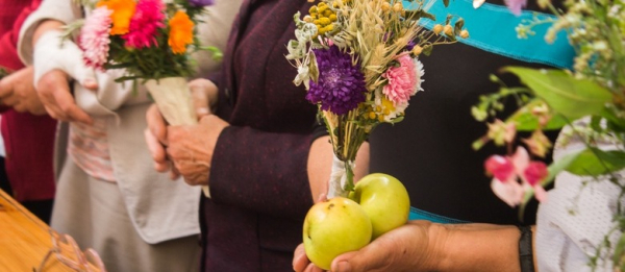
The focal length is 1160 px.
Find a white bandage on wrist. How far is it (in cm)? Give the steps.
Position in the image: (59, 57)
Edges: (34, 46), (94, 74)
Apparent size = √((94 − 34)² + (74 − 46)²) = 66 px
Real size ≈ 11.0 cm
Depth = focal length × real size / apparent size = 1160 × 11.0 / 66 = 193.3 cm
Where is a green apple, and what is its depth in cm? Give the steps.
Position in the image: (334, 230)
Edges: (306, 254), (360, 207)
Apparent size = √((360 − 306)² + (254 − 207)²) = 72 px
Real size ≈ 7.5 cm
Depth = focal length × real size / apparent size = 1160 × 7.5 / 72 = 120.8 cm
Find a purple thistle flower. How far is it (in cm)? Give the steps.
Position in the image: (336, 81)
Edges: (330, 47), (343, 114)
Apparent size = √((343 − 330)² + (114 − 47)²) = 68 px
Real size ≈ 7.0 cm
Depth = focal length × real size / apparent size = 1160 × 7.0 / 68 = 119.4 cm
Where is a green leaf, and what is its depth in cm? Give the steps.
Position in the image: (565, 91)
Edges: (503, 69), (603, 106)
Apparent size = √((603 − 503)² + (106 − 69)²) = 107 px
Real size ≈ 8.1 cm
Depth = focal length × real size / apparent size = 1160 × 8.1 / 107 = 87.8 cm
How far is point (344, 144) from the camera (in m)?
1.272
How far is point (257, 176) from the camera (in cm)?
166.7
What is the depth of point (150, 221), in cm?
198.8
